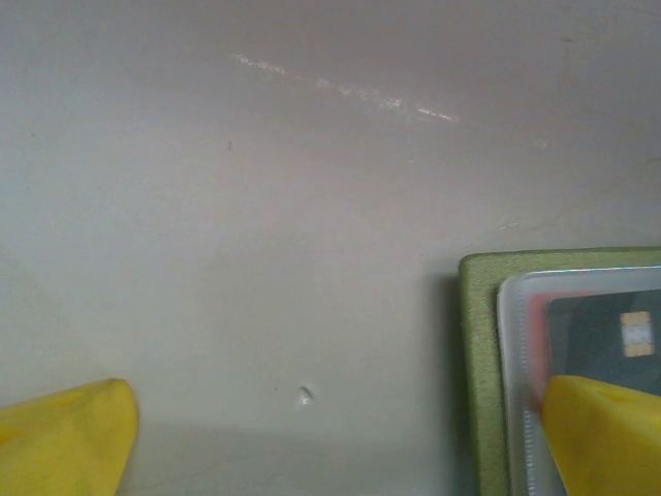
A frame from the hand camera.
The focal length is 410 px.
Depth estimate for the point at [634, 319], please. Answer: Maybe 10.1 cm.
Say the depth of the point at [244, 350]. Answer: The depth is 10.0 cm.
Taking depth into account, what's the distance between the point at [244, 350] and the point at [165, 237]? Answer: Roughly 3.4 cm in a straight line.
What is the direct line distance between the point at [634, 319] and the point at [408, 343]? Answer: About 5.7 cm.
